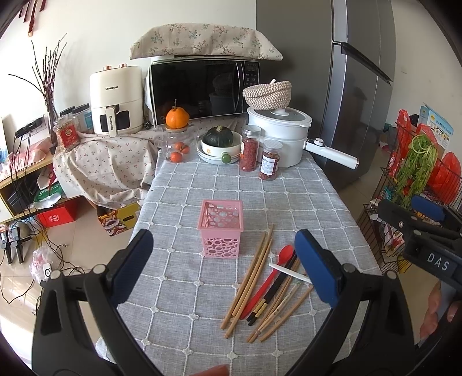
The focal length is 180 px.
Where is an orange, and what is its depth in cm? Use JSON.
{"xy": [177, 117], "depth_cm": 53.5}
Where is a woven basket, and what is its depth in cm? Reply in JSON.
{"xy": [267, 91], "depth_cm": 48.9}
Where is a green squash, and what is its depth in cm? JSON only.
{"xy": [218, 136], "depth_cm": 58.9}
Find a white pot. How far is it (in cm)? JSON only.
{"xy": [277, 130], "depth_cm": 51.1}
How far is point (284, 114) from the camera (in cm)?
55.2
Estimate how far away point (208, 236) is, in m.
0.297
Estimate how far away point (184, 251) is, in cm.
35.3
